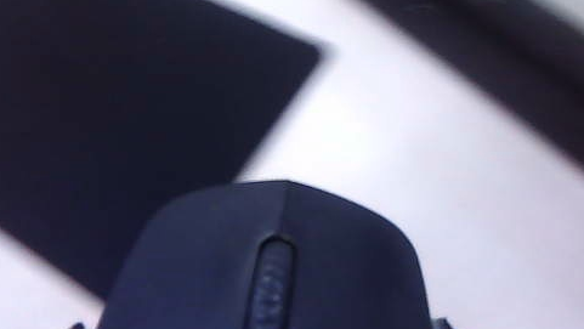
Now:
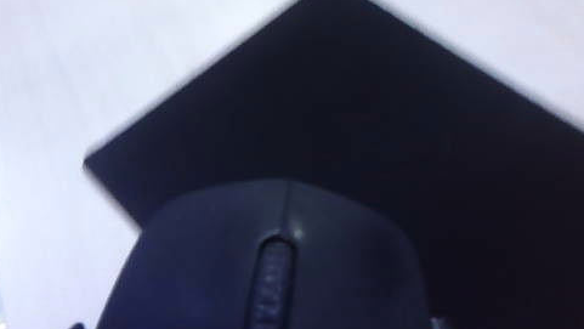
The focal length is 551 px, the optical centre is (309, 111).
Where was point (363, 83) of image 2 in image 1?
[77, 11]
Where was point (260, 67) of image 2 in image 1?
out of view
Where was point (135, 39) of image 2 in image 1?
out of view
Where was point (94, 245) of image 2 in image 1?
out of view
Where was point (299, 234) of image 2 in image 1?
moved
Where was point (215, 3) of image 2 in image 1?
out of view
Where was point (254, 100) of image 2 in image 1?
out of view
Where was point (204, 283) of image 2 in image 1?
on the gripper
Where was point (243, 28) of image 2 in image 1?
out of view
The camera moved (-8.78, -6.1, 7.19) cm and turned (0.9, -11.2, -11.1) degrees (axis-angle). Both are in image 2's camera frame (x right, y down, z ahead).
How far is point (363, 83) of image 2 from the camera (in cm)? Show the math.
In image 1: (77, 11)
Lens distortion: small
Corrected for the turn = (77, 11) rotated by (-0.9, 11.2, 11.1) degrees = (216, -5)
Parallax in x = 216 − 363 = -147 px
Pixels from centre = 216 − 309 = -93 px
Depth = (focal length × move right − pixels from centre × move ahead) / parallax = (551 × (-8.78) − (-93) × 7.19) / (-147) = (-4837.78 − (-668.67)) / (-147) = -4169.11 / (-147) = 28.4 cm
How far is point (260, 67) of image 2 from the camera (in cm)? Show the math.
In image 1: out of view, so can't triangulate
Estimated depth ≈ 30.1 cm
